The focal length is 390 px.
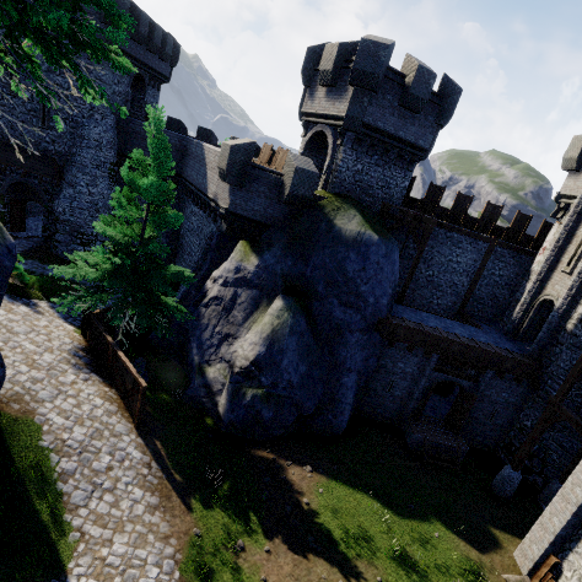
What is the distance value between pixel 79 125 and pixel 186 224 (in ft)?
31.0

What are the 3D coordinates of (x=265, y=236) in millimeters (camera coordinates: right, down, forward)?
(-1235, -2692, 20230)

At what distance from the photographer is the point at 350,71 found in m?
20.1

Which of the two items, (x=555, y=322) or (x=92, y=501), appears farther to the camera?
(x=555, y=322)

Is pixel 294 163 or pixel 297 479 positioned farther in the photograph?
pixel 294 163

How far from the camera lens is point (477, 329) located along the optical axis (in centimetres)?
2285

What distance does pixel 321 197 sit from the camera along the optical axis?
20.7 m

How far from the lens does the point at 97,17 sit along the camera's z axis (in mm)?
26141

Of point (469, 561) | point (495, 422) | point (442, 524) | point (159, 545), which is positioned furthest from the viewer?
point (495, 422)

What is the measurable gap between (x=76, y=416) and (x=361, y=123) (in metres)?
17.6

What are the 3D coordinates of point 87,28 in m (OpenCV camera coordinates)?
(-2.86, -3.67, 6.00)

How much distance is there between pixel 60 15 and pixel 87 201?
86.8 feet

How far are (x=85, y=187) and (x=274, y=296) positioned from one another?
18.5 meters

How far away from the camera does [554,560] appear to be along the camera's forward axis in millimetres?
13096

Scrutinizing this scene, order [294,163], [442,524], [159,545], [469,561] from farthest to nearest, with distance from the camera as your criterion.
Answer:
[294,163] > [442,524] > [469,561] > [159,545]

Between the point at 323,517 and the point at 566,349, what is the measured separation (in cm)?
1466

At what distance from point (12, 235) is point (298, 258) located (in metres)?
24.4

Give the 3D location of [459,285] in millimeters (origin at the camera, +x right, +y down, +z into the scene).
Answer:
(11266, -308, 26018)

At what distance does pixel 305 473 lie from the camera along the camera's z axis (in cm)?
1592

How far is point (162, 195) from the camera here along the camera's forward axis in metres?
17.2

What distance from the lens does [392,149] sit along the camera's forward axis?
21342 mm

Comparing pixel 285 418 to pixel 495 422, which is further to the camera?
pixel 495 422

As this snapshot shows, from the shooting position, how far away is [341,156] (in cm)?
2079
